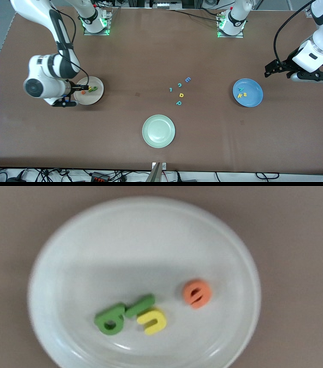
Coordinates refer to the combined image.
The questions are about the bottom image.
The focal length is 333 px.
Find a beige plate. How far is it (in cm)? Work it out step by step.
Location: (140, 239)
Edge pixels: (27, 297), (261, 297)
Size in pixels = 261 - 27 = 234 px
Physical size ≈ 19.9 cm
Distance from the camera = focal length · physical size / size in pixels = 333 · 19.9 / 234 = 28.3 cm
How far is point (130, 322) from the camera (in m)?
0.317
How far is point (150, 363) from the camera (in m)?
0.335
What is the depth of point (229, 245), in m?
0.275
